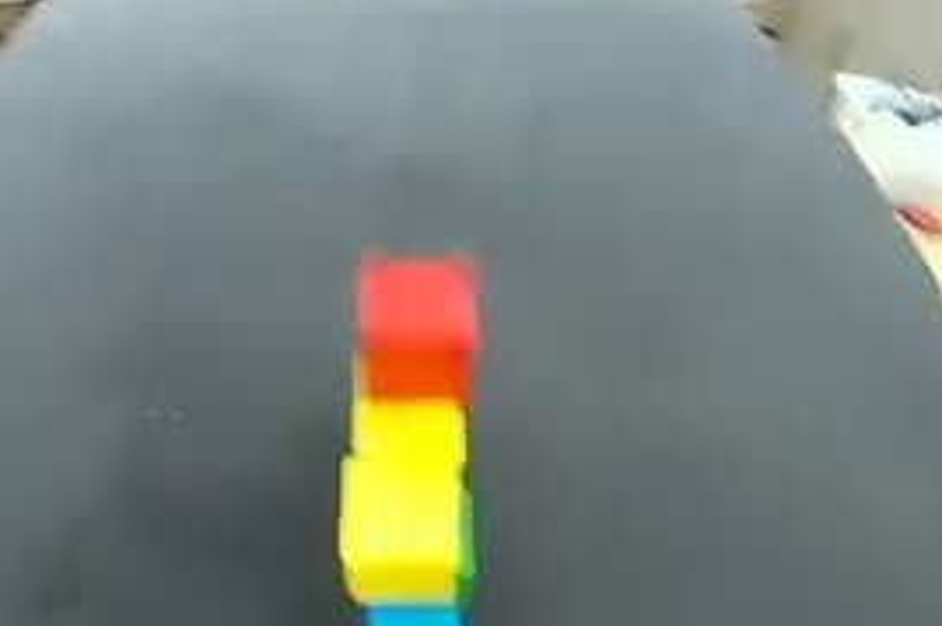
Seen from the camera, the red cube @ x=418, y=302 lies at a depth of 20.0 cm.
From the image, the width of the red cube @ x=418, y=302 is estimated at 3.2 cm.
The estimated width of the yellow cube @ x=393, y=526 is 3.2 cm.
